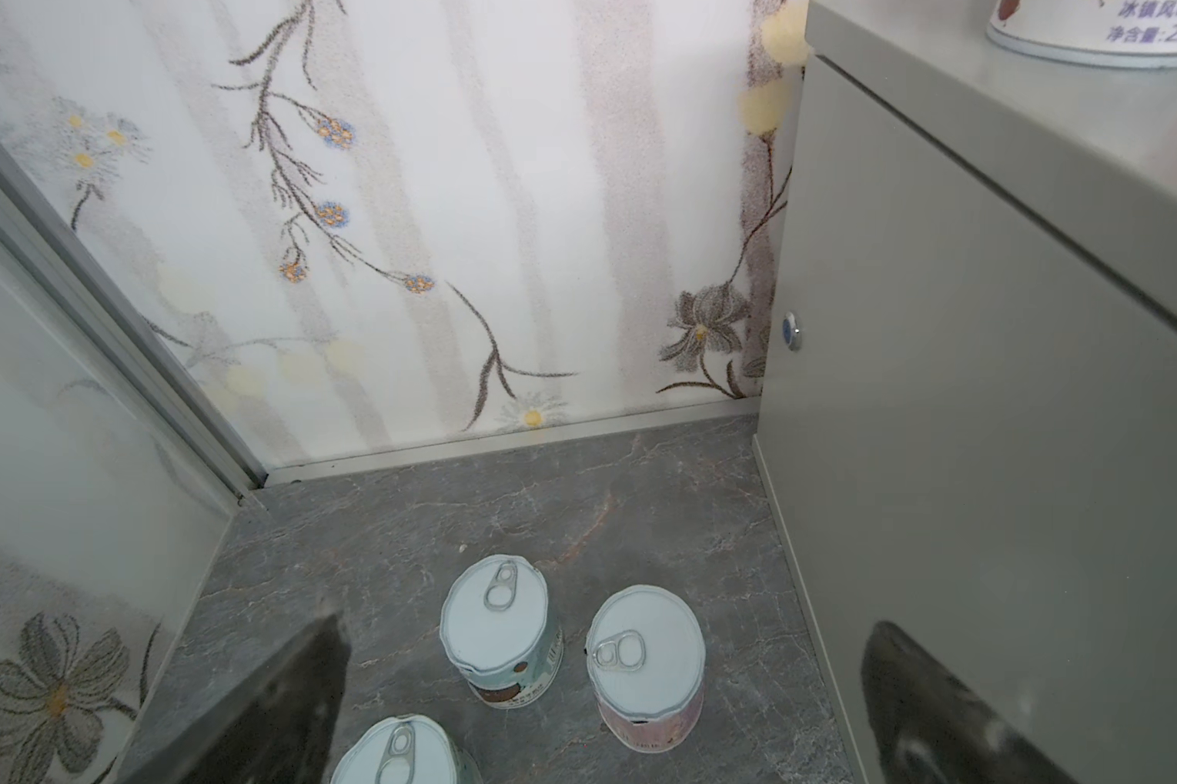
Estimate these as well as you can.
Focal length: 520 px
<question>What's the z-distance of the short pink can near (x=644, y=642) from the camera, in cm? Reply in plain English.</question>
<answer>Measured from the camera, the short pink can near (x=644, y=642) is 32.7 centimetres away.</answer>
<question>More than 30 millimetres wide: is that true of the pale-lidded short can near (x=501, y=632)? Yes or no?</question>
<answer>yes</answer>
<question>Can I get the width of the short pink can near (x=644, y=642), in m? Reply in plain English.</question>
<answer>The short pink can near (x=644, y=642) is approximately 0.071 metres in width.</answer>
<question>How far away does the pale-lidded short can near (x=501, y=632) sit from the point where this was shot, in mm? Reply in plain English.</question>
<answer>The distance from the camera to the pale-lidded short can near (x=501, y=632) is 339 millimetres.</answer>
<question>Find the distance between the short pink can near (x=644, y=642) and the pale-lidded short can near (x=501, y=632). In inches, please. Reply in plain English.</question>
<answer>Measured in 3D, the distance from the short pink can near (x=644, y=642) to the pale-lidded short can near (x=501, y=632) is 3.7 inches.</answer>
